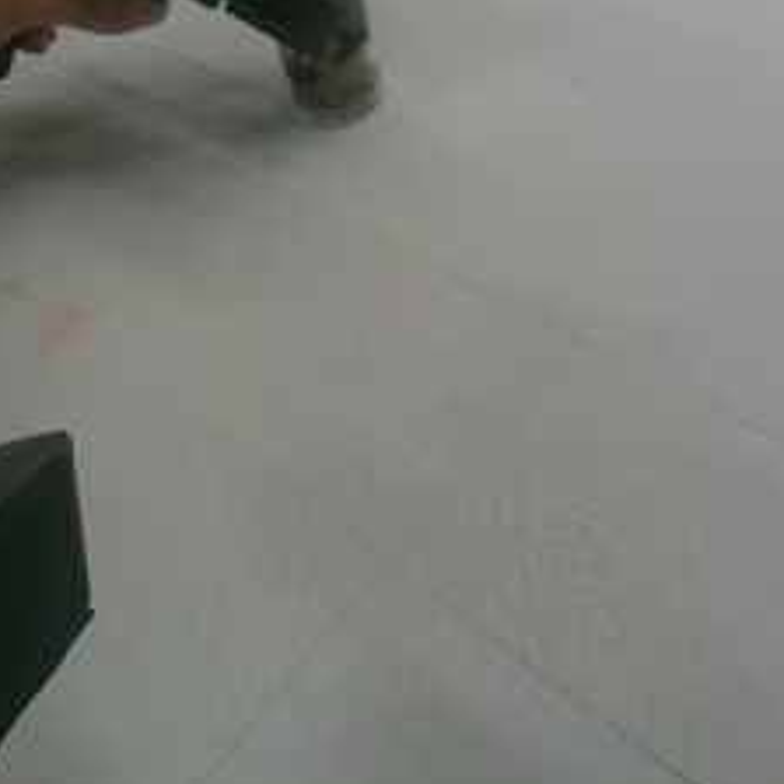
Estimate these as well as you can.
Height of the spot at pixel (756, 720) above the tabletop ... 0.0 cm
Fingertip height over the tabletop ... 9.5 cm
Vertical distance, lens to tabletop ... 19.3 cm
